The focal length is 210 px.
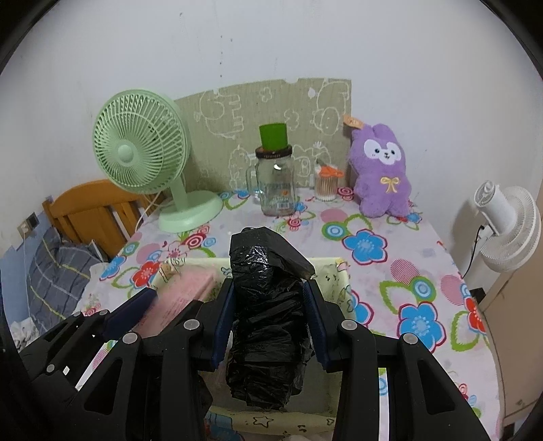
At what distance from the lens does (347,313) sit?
0.481 feet

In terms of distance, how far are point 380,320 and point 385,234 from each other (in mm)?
183

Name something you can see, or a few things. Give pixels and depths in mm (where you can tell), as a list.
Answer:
- black plastic bag roll (268, 319): 100 mm
- purple plush toy (382, 170): 365 mm
- floral tablecloth (390, 271): 282 mm
- white fan (506, 224)

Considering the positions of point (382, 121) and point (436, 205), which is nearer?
point (382, 121)

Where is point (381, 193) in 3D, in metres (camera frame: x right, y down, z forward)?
(0.222, -0.077, 0.369)

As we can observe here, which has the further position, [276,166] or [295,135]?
[295,135]

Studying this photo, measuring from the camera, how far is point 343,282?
0.170 m

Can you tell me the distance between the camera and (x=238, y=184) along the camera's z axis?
0.558 m

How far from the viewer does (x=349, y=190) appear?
1.631 feet

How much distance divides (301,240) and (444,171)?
1.662 feet

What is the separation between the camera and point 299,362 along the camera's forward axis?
9.1cm

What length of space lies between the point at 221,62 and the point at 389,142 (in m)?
0.427

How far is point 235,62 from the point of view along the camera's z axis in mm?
359

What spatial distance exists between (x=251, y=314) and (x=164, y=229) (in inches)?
16.55

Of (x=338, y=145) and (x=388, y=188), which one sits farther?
(x=338, y=145)

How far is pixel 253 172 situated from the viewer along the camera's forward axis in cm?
53.2

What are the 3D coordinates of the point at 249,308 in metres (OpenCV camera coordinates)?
(-0.011, 0.040, 0.104)

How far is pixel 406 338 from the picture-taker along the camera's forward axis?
0.062 metres
